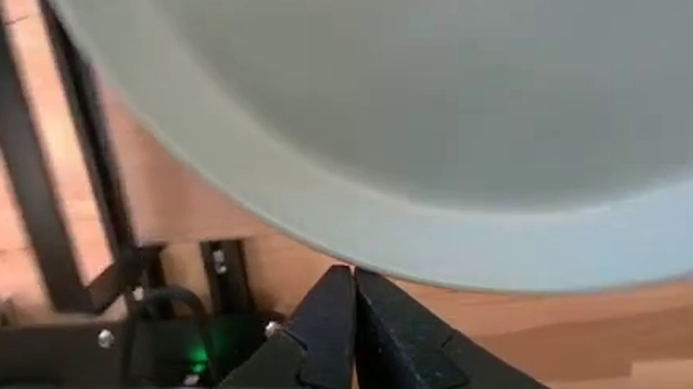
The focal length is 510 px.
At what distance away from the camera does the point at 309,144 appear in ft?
0.38

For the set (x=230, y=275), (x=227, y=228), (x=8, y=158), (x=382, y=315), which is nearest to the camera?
(x=382, y=315)

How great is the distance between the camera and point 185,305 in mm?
311

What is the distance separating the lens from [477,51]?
117 mm

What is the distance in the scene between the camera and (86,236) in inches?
12.11

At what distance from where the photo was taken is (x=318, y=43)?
0.376 feet

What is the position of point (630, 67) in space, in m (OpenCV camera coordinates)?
(0.061, -0.028, 0.115)

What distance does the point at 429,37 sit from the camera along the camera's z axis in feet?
0.38

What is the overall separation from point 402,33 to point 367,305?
6.3cm

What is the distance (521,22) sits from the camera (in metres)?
0.12

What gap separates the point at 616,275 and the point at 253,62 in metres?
0.09

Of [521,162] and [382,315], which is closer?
[382,315]

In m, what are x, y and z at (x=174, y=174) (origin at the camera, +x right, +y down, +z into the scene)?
(-0.047, -0.005, 0.137)

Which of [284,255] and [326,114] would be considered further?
[284,255]

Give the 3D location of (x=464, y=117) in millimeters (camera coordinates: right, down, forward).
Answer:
(26, -17, 119)

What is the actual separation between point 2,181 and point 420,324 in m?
0.32

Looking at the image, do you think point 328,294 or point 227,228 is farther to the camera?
point 227,228

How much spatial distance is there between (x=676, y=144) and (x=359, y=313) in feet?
0.27

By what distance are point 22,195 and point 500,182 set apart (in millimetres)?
106

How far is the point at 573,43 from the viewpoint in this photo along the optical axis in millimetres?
116

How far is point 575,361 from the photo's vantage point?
1.042ft

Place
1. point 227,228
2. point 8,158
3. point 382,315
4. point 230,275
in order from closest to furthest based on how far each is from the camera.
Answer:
point 382,315 → point 8,158 → point 227,228 → point 230,275

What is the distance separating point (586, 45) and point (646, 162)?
0.03 metres
